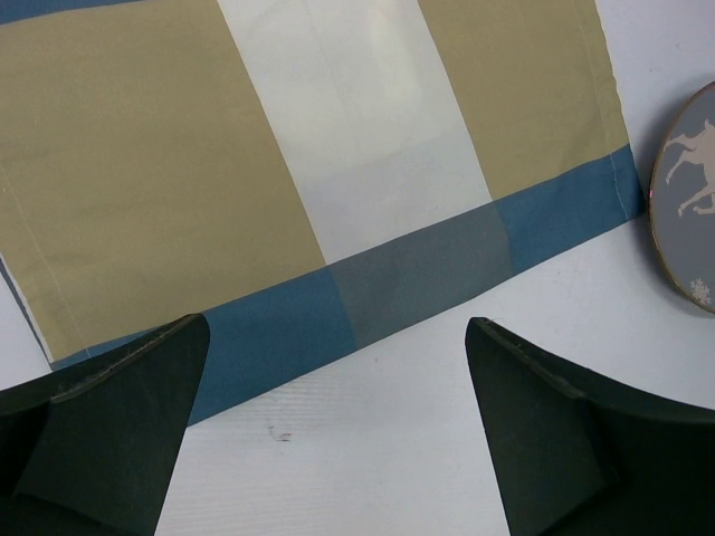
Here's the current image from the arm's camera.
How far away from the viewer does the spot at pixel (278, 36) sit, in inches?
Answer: Approx. 11.2in.
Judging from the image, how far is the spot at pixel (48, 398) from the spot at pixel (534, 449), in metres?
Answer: Approx. 0.098m.
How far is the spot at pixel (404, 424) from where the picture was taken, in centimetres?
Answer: Approx. 32.8cm.
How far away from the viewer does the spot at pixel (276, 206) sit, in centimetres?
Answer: Approx. 29.1cm.
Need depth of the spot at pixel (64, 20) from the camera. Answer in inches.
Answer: Approx. 10.0in.
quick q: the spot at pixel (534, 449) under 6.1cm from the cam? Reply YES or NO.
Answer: NO.
